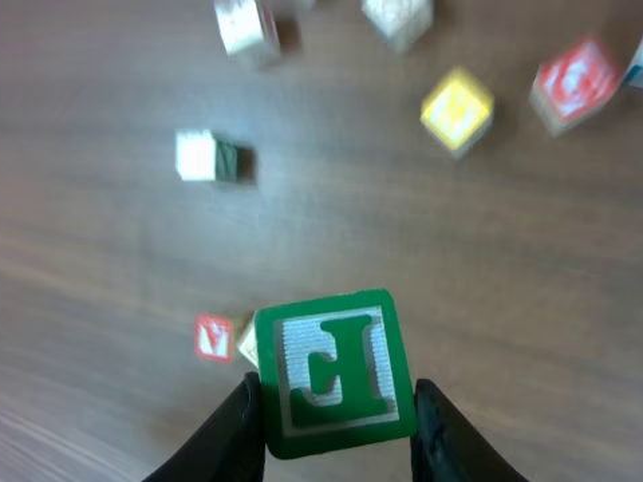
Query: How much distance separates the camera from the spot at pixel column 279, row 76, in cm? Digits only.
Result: 32.0
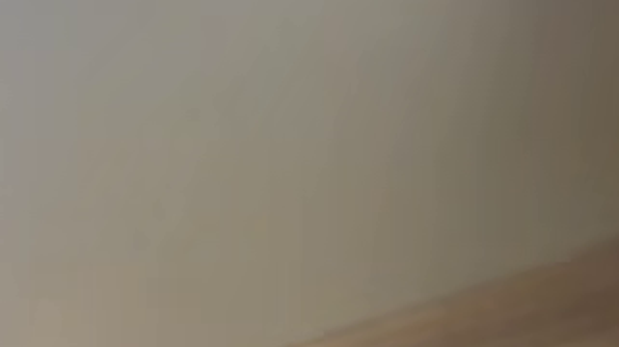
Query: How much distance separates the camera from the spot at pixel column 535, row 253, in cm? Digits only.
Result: 65.4
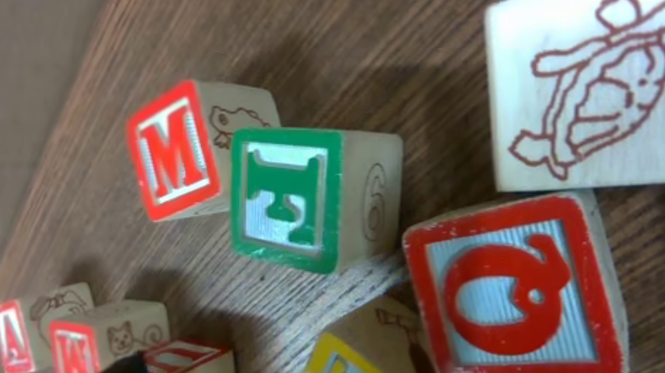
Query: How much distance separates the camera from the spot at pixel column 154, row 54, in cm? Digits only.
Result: 16.4
